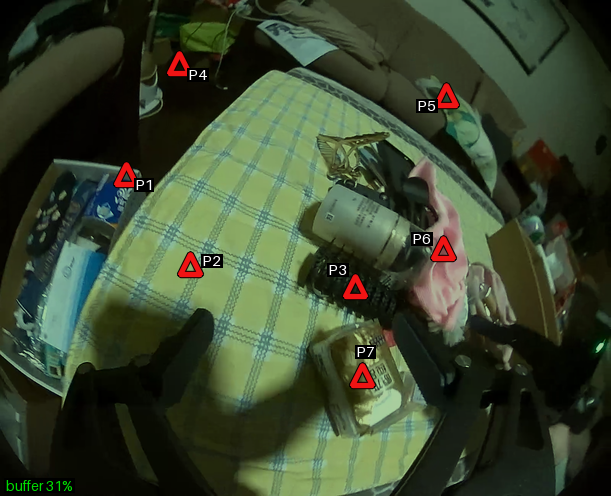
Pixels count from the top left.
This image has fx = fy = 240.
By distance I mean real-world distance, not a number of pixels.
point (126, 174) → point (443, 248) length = 48 cm
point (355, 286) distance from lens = 17 cm
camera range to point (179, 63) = 80 cm
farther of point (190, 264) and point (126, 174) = Point (126, 174)
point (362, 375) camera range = 13 cm
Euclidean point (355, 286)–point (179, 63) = 133 cm
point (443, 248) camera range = 19 cm
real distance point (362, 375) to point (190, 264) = 14 cm
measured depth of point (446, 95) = 89 cm
